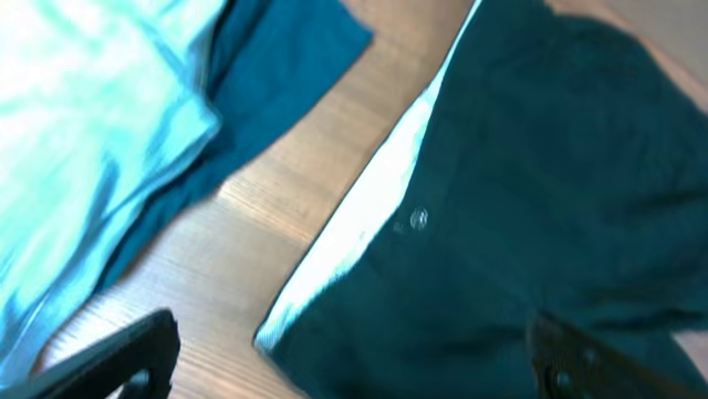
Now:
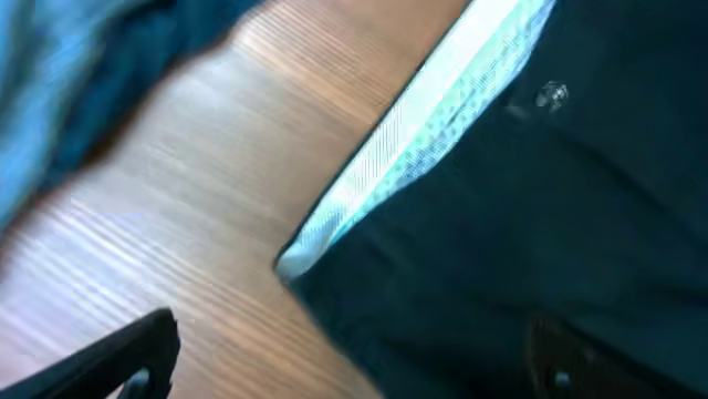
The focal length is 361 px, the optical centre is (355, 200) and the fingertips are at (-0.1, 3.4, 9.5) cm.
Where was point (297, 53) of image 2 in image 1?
[258, 202]
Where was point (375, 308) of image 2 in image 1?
[320, 363]
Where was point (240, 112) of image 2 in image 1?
[222, 241]
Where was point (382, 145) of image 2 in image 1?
[317, 256]
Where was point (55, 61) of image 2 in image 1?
[120, 214]
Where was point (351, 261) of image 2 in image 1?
[302, 335]
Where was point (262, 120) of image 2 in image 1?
[237, 245]
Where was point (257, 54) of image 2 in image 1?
[232, 204]
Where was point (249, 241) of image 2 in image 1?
[233, 326]
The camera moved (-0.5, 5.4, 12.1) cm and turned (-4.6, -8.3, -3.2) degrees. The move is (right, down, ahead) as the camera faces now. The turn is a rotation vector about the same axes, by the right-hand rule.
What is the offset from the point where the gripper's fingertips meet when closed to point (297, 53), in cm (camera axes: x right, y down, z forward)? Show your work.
In image 1: (258, 202)
Lens distortion: small
Without the rotation = (258, 202) rotated by (4.6, 8.3, 3.2) degrees = (313, 169)
Disparity in y = 169 - 53 = 116 px
Pixels from centre = 169 - 200 = -31 px
Depth = (focal length · move down - pixels from centre · move ahead) / disparity = (361 · 5.4 - (-31) · 12.1) / 116 = (1949.4 - (-375.1)) / 116 = 2324.5 / 116 = 20.0 cm
Right of the camera = (x - centre x) · depth / focal length = (297 - 355) · 20.0 / 361 = -3.2 cm
Down from the camera = (y - centre y) · depth / focal length = (53 - 200) · 20.0 / 361 = -8.1 cm
From the fingertips = (right, down, depth) - fingertips = (-3.2, -8.1, 20.0) - (-0.1, 3.4, 9.5) = (-3.1, -11.5, 10.5) cm
If I closed now, would that point be between the fingertips? no
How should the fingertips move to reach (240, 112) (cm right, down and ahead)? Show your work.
In image 1: (222, 241)
Lens distortion: small
Without the rotation = (222, 241) rotated by (4.6, 8.3, 3.2) degrees = (278, 205)
Disparity in y = 205 - 112 = 93 px
Pixels from centre = 205 - 200 = 5 px
Depth = (focal length · move down - pixels from centre · move ahead) / disparity = (361 · 5.4 - 5 · 12.1) / 93 = (1949.4 - 60.5) / 93 = 1888.9 / 93 = 20.3 cm
Right of the camera = (x - centre x) · depth / focal length = (240 - 355) · 20.3 / 361 = -6.5 cm
Down from the camera = (y - centre y) · depth / focal length = (112 - 200) · 20.3 / 361 = -4.9 cm
From the fingertips = (right, down, depth) - fingertips = (-6.5, -4.9, 20.3) - (-0.1, 3.4, 9.5) = (-6.4, -8.3, 10.8) cm
If I closed now, would that point be between the fingertips? no
